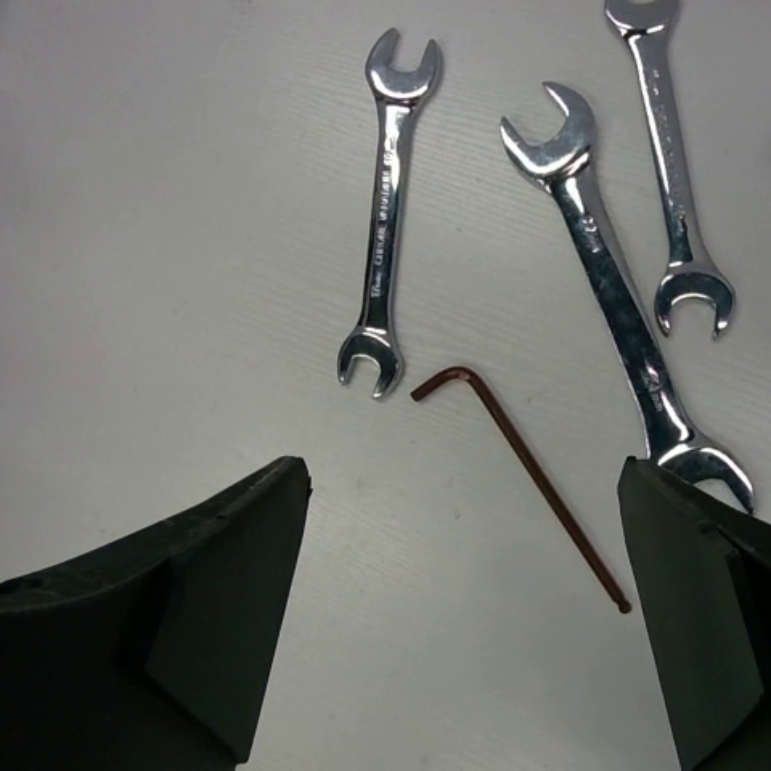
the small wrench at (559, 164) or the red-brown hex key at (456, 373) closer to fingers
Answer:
the red-brown hex key
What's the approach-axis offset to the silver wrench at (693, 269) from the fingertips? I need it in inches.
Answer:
5.6 inches
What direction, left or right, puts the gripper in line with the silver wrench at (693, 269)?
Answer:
right
